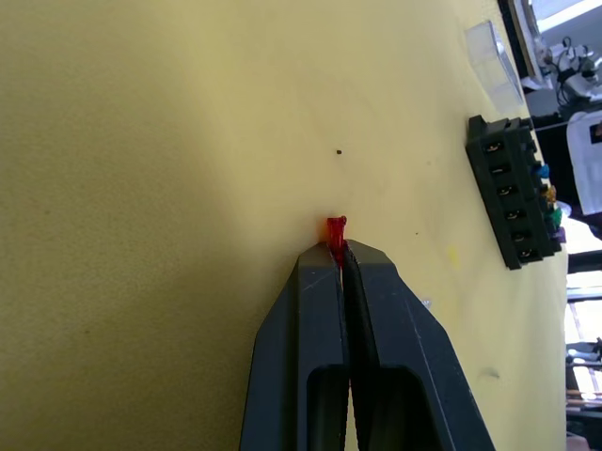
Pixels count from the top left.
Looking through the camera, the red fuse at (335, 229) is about 9.9 centimetres away.
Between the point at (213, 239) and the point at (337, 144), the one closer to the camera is the point at (213, 239).
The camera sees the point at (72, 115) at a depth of 6.2 centimetres.
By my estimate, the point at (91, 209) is 6.1 centimetres from the camera.
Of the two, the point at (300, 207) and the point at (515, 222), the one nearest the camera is the point at (300, 207).
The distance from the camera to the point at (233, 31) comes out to 9.5 centimetres.
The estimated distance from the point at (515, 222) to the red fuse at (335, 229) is 18.8 centimetres.
